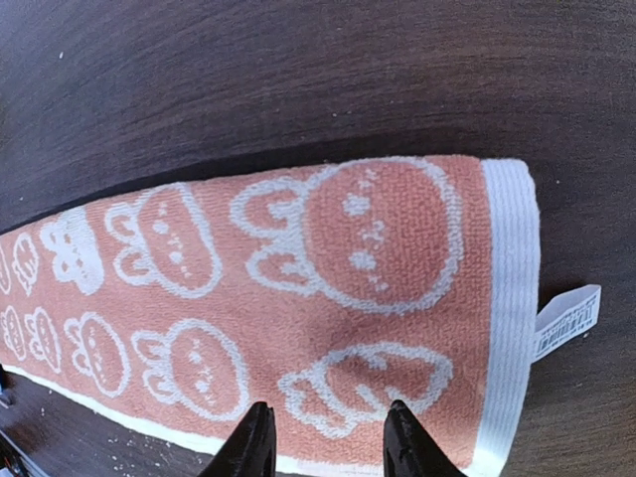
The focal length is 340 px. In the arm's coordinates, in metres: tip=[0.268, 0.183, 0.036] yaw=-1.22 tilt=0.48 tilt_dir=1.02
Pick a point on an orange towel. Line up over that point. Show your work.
Orange towel: pixel (328, 293)
Going straight down, the gripper lands at: (344, 390)
Gap right in the image ≈ -0.004 m
Gap up in the image ≈ 0.036 m
Image right, in the arm's axes = (cos(yaw), sin(yaw)) = (cos(-1.22), sin(-1.22)) = (0.344, -0.939)
Image up, in the arm's axes = (-sin(yaw), cos(yaw)) = (0.939, 0.344)
Move = gap right × image right + gap up × image up = -0.004 × (0.344, -0.939) + 0.036 × (0.939, 0.344) = (0.032, 0.016) m
Goal = tip + move = (0.268, 0.183) + (0.032, 0.016) = (0.300, 0.199) m
Distance to move = √(0.032² + 0.016²) = 0.036 m
Already lined up (within 0.02 m)? 0.036 ≥ 0.02, so no
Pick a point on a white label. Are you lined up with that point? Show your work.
White label: pixel (570, 313)
Going straight down, the gripper lands at: (344, 390)
Gap right in the image ≈ 0.075 m
Gap up in the image ≈ 0.028 m
Image right, in the arm's axes = (cos(yaw), sin(yaw)) = (cos(-1.22), sin(-1.22)) = (0.344, -0.939)
Image up, in the arm's axes = (-sin(yaw), cos(yaw)) = (0.939, 0.344)
Move = gap right × image right + gap up × image up = 0.075 × (0.344, -0.939) + 0.028 × (0.939, 0.344) = (0.052, -0.061) m
Goal = tip + move = (0.268, 0.183) + (0.052, -0.061) = (0.320, 0.122) m
Distance to move = √(0.052² + (-0.061)²) = 0.080 m
Lined up (within 0.02 m)? 0.080 ≥ 0.02, so no
